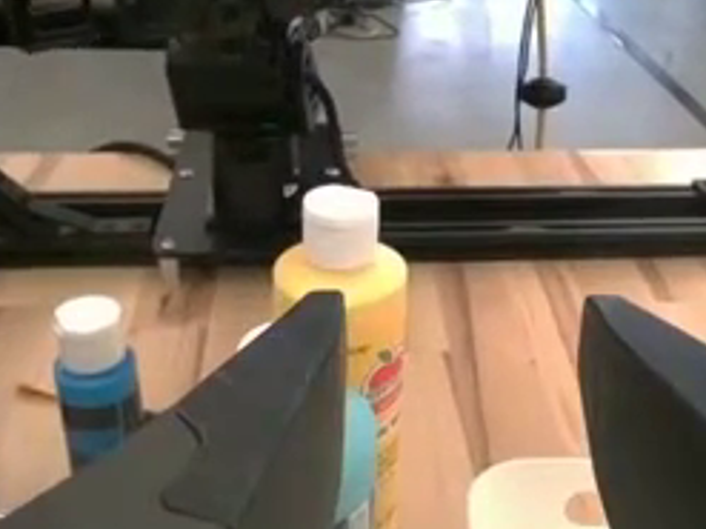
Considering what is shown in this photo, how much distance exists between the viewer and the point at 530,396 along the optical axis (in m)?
0.497

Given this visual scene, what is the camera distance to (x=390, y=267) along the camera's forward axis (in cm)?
33.9

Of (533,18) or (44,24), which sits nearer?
(44,24)

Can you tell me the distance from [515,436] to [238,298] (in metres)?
0.197

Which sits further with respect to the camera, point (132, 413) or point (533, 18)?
point (533, 18)

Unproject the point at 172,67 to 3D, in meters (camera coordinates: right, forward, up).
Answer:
(-0.104, 0.540, 0.115)

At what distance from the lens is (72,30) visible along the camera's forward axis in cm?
39.4

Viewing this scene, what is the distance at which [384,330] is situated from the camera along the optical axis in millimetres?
331

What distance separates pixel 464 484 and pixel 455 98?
2990 mm

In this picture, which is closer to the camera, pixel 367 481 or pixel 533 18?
pixel 367 481

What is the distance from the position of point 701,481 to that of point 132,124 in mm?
2859

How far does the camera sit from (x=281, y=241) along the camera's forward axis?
60.0cm

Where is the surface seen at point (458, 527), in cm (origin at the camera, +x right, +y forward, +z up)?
(4.8, 41.7, -11.7)

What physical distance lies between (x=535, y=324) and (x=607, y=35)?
3.775 metres

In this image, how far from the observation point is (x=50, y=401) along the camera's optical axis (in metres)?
0.491

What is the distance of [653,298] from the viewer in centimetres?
57.9

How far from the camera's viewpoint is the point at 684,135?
3063 millimetres

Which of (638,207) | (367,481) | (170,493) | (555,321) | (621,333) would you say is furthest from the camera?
(638,207)

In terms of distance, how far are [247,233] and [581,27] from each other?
3890 mm

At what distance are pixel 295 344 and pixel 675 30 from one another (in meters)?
4.434

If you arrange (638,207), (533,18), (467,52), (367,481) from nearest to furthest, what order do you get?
(367,481), (638,207), (533,18), (467,52)

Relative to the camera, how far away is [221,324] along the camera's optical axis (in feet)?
1.822

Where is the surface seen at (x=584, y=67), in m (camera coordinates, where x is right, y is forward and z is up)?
(0.932, 3.654, 0.792)
